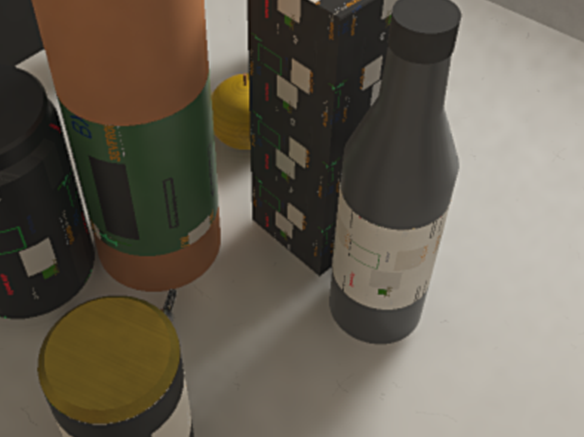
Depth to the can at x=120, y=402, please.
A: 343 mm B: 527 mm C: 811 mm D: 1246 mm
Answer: A
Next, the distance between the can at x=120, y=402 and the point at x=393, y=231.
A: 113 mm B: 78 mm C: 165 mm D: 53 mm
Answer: C
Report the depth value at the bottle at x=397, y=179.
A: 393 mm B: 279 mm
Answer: A
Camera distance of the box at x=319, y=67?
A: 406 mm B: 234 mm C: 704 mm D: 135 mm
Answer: A
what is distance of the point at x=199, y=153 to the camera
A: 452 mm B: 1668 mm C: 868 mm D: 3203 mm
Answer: A
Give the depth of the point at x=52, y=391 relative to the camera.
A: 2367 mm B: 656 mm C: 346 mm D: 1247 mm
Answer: C
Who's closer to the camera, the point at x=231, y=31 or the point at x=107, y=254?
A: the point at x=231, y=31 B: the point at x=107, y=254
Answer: B
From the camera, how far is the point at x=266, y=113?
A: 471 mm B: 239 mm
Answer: A
